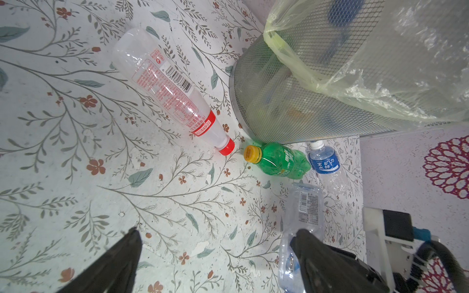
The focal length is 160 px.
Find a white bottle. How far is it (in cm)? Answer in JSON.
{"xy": [139, 60], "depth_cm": 18.1}
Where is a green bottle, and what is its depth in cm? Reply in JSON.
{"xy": [281, 161], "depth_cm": 30.5}
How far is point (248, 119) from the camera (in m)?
0.313
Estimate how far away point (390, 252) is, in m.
0.198
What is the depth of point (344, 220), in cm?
51.2
